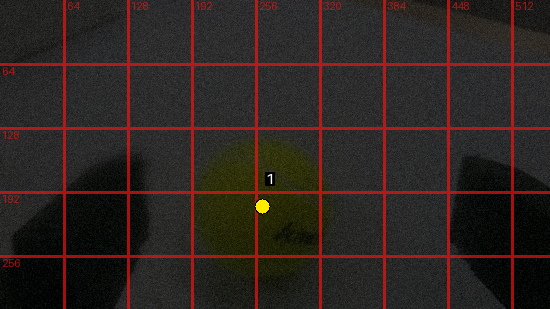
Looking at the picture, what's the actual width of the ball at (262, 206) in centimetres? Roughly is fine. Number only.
6

